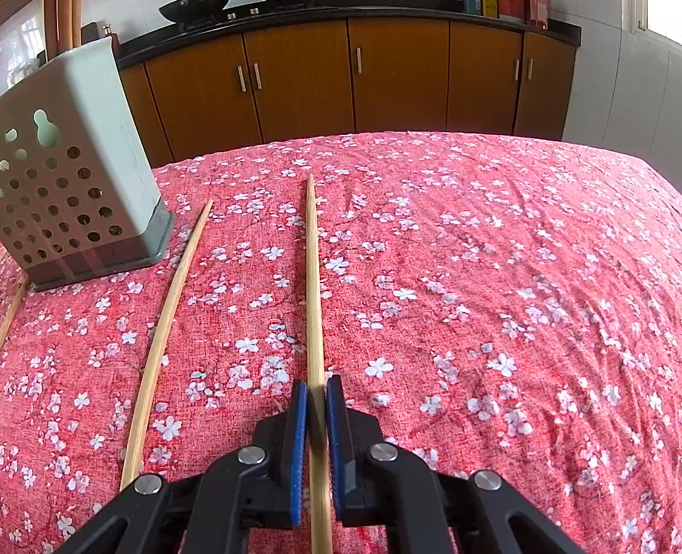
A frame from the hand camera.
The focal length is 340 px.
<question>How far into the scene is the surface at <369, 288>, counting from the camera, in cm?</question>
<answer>Around 17 centimetres.</answer>
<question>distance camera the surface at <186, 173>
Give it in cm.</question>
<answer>It's roughly 28 centimetres from the lens.</answer>
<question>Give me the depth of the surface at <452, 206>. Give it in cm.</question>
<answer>The depth is 22 centimetres.</answer>
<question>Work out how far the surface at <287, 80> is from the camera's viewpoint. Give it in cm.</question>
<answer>It's about 110 centimetres away.</answer>
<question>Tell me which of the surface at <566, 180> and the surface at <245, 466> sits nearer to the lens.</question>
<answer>The surface at <245, 466> is closest.</answer>
